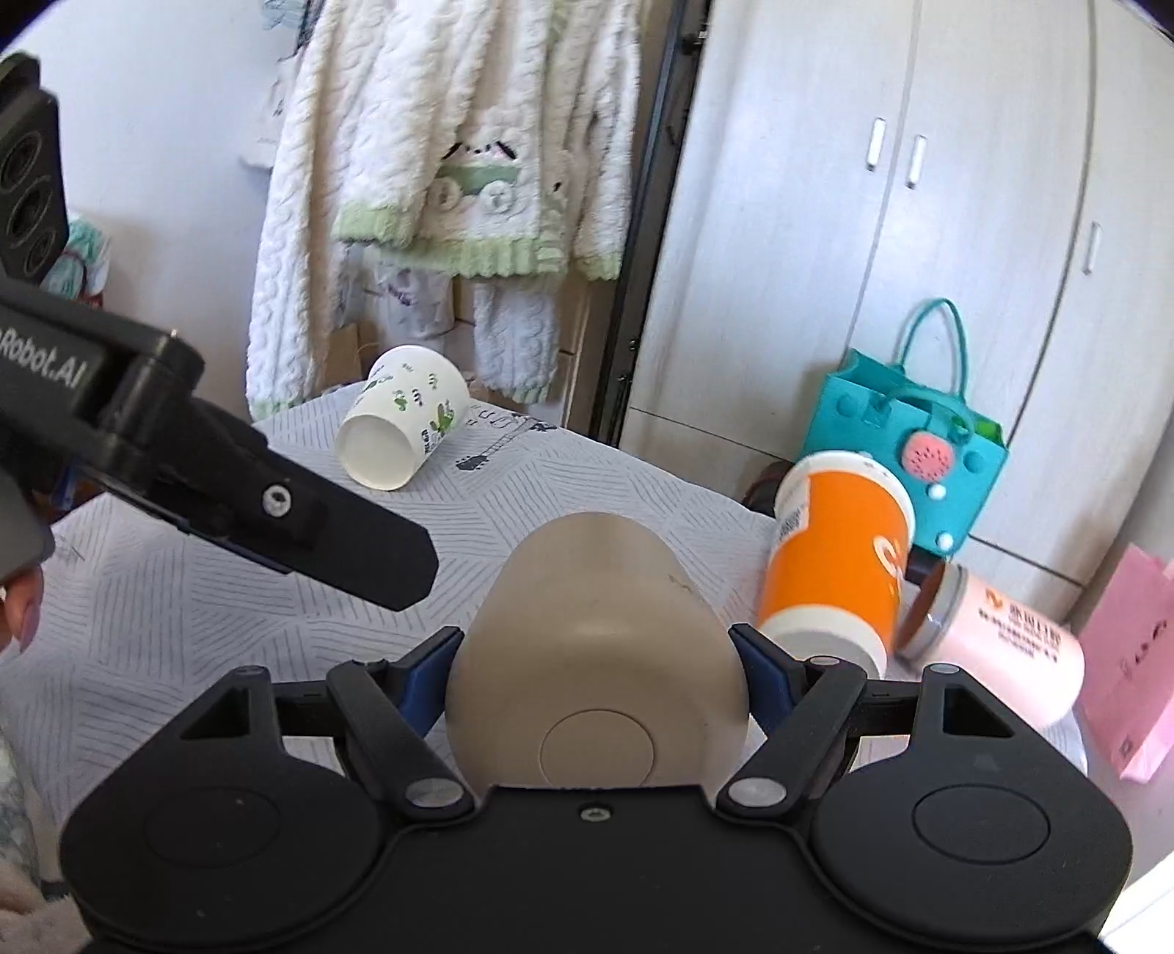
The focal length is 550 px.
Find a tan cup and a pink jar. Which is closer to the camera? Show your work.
Tan cup: pixel (599, 646), depth ≈ 10.6 cm
Pink jar: pixel (991, 646), depth ≈ 21.2 cm
Depths: 10.6 < 21.2
Closer: tan cup
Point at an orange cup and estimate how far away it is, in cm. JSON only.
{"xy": [837, 558], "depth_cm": 21.8}
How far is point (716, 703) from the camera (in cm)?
10.6
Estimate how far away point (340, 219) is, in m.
0.555
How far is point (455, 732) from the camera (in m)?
0.110
